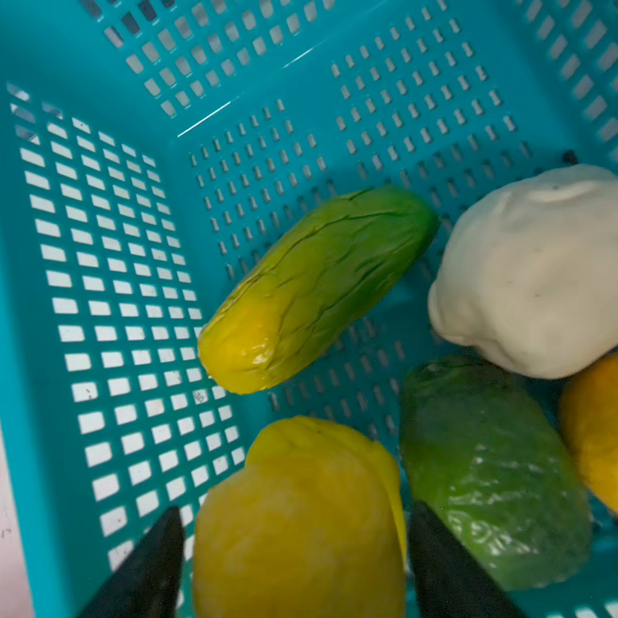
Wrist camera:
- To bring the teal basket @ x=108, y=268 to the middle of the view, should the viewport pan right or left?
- left
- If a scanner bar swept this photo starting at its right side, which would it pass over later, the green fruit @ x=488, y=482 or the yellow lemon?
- the yellow lemon
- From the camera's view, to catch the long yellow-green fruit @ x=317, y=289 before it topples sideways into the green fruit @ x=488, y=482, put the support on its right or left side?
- right
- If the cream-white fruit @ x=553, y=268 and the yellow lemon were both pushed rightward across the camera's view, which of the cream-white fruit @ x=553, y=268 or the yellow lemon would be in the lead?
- the cream-white fruit
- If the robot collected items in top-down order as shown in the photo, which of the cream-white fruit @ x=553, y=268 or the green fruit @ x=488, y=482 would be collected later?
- the green fruit
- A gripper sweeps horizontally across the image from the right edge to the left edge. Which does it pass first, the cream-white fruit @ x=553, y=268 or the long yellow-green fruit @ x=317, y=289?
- the cream-white fruit
